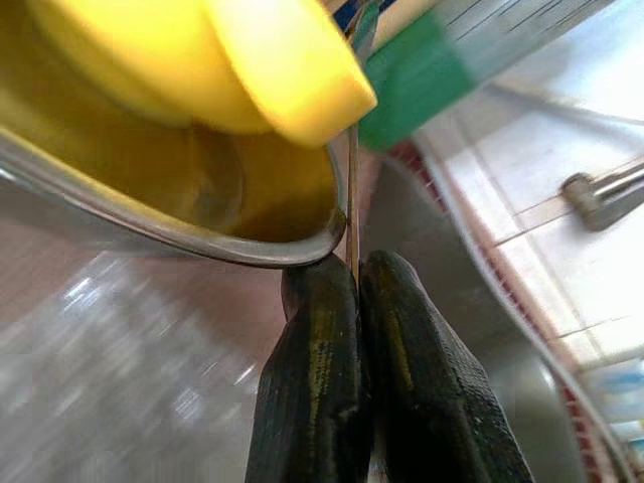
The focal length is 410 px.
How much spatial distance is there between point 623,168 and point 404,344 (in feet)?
1.59

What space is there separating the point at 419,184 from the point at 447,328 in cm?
34.4

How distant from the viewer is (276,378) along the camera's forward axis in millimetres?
61

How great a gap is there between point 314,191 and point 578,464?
19.61 inches

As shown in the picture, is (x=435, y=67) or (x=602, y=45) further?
(x=602, y=45)

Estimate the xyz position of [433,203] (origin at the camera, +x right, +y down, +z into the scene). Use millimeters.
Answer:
(110, -42, 409)

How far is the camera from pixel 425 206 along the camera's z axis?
1.349 ft

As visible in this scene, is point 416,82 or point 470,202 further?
point 470,202

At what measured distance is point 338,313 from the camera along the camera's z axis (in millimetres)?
68

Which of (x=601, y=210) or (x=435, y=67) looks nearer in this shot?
(x=435, y=67)

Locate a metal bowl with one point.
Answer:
[182, 215]

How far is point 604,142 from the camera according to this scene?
1.384ft

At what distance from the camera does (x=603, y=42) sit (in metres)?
0.37

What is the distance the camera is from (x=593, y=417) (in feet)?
1.67

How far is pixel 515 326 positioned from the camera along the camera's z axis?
1.560 feet

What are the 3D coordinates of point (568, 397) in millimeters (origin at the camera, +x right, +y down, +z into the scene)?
(296, 183, 489)

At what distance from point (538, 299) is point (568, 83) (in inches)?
11.39

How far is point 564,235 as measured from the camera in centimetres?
49.4
